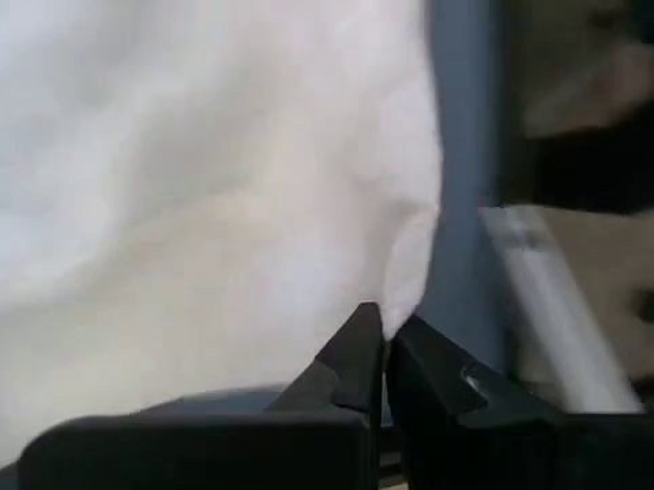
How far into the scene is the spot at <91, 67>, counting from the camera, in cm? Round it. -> 17
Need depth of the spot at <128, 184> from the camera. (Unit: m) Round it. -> 0.17
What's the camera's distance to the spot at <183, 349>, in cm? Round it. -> 17
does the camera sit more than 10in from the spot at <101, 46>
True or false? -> False
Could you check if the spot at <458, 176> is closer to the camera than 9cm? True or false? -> False
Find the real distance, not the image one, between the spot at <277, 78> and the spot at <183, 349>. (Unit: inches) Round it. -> 5
